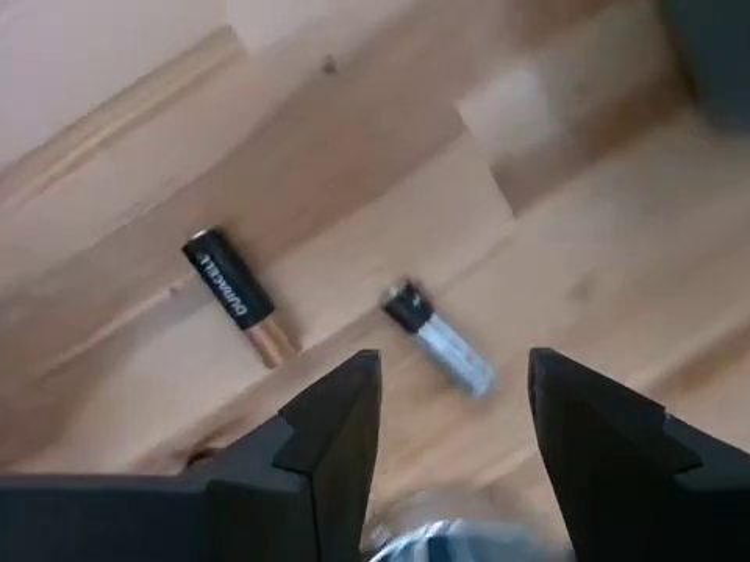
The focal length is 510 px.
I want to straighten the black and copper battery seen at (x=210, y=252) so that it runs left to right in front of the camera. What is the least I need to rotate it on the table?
63°

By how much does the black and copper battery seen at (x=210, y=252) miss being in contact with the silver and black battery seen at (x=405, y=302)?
0.036 m

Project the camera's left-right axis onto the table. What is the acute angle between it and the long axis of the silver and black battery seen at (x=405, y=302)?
47°

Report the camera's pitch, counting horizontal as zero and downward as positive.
75°

